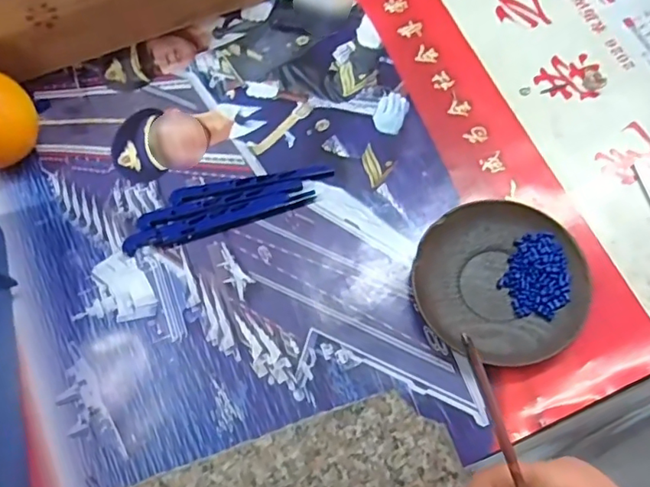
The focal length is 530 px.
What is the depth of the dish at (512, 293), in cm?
36.4
